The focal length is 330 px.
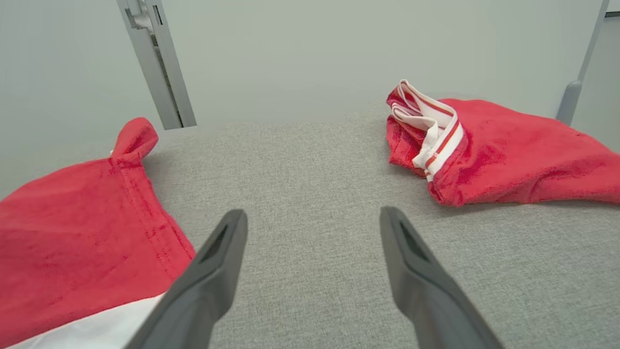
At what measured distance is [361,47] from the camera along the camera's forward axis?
0.76 m

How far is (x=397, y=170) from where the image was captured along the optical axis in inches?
12.49

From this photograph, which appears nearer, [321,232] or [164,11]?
[321,232]

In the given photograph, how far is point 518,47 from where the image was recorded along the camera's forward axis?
81.1cm

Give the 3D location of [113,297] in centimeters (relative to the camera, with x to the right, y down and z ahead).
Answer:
(-13.0, 8.1, 21.1)

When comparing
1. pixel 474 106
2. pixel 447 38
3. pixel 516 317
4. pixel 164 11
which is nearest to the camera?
pixel 516 317

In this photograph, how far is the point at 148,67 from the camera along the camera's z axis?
70.8 cm

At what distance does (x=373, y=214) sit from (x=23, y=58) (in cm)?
79.0

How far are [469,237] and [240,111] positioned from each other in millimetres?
640

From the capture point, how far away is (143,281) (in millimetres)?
223

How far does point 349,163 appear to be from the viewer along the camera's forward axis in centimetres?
33.2

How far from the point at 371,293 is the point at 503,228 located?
0.12m

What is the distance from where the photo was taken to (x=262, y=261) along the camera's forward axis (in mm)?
233

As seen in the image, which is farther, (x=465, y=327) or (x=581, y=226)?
(x=581, y=226)

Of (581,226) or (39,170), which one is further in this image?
(39,170)

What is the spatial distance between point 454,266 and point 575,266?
7.9cm

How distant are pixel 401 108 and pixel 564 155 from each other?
0.498 ft

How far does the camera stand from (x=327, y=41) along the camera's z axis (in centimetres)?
73.7

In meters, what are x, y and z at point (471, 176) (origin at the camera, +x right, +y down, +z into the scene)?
(0.126, 0.001, 0.265)

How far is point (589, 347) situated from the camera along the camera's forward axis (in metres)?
0.18

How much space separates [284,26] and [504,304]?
661 millimetres

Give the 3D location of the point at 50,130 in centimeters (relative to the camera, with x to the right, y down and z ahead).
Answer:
(-58.9, -10.1, 73.4)

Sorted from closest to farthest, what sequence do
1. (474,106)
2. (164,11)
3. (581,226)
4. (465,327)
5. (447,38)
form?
(465,327), (581,226), (474,106), (164,11), (447,38)
